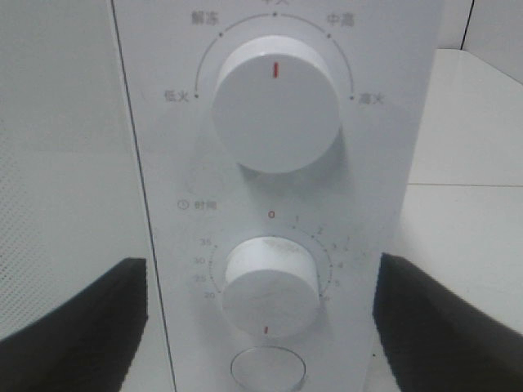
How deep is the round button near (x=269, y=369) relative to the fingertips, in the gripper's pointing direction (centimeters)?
4.7 centimeters.
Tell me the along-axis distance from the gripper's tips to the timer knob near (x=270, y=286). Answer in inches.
0.8 inches.
